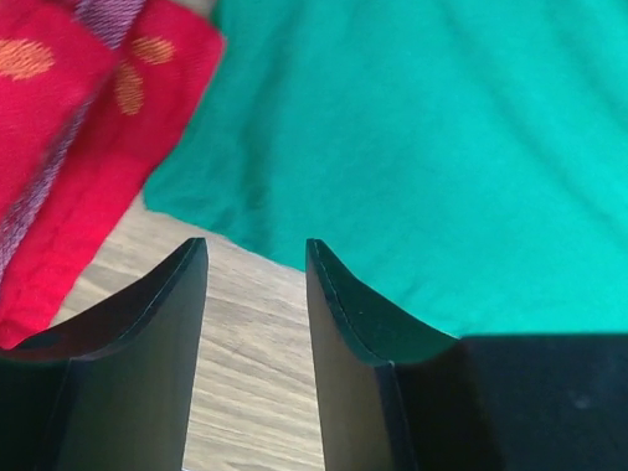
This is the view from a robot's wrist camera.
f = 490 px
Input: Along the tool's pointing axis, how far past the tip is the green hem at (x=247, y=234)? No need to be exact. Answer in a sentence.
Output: The approach-axis offset between the TCP and the green hem at (x=247, y=234) is 3 cm.
